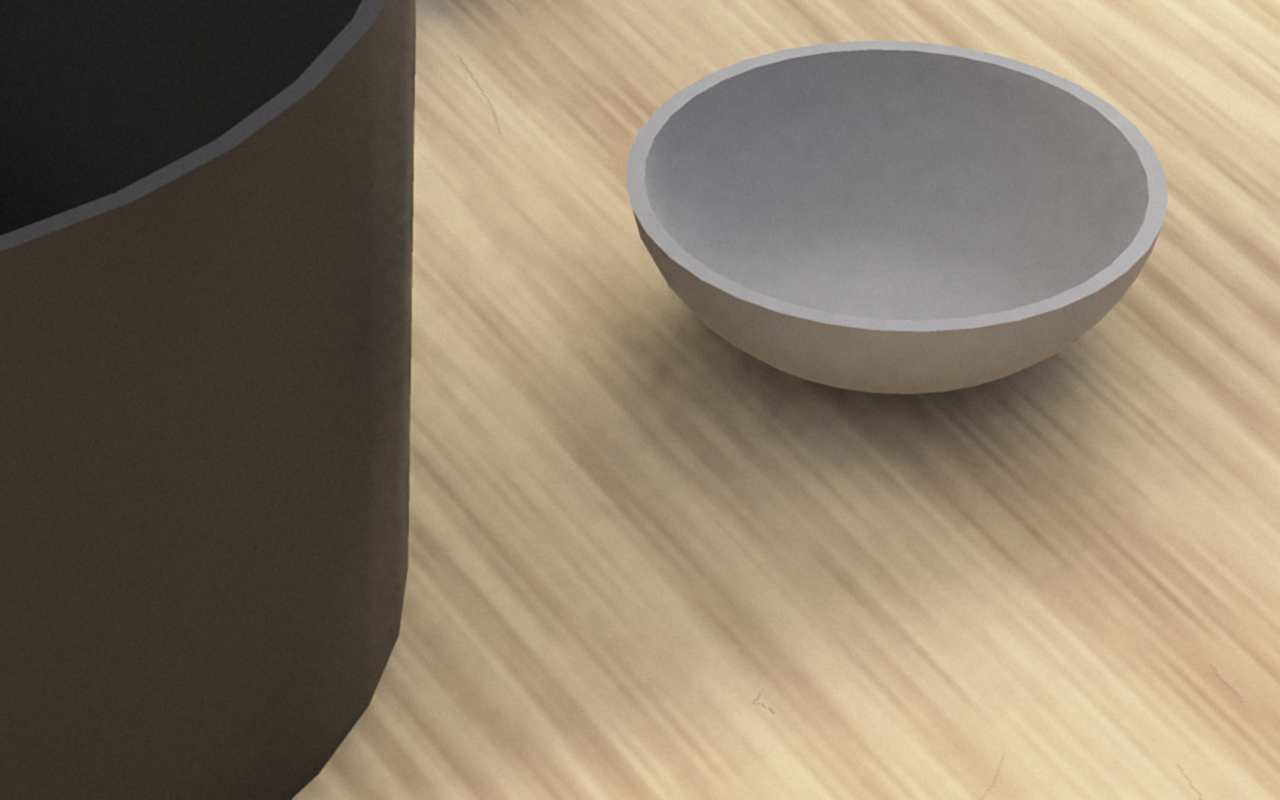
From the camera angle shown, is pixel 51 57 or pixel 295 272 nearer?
pixel 295 272

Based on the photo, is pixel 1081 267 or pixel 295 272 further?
pixel 1081 267

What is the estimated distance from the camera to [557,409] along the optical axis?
72.1 centimetres

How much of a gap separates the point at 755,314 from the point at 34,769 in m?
0.155

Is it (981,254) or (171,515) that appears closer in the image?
(171,515)

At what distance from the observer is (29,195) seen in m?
0.748

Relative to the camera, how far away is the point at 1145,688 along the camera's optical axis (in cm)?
66.5

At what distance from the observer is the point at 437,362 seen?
73.1 cm

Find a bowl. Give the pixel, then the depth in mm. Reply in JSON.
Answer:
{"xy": [895, 211], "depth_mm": 760}

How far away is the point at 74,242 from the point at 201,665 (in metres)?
0.078

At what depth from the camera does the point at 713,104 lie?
2.463 ft

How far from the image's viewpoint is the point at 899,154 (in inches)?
30.04

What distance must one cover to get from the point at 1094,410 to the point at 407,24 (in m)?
0.159

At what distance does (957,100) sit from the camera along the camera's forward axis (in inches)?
29.96

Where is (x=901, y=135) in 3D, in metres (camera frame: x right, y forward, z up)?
(0.044, 0.763, 0.044)

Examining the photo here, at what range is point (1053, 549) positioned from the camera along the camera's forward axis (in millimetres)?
692

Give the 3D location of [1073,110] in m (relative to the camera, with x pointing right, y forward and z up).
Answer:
(0.072, 0.750, 0.048)

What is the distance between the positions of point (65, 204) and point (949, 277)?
5.74 inches
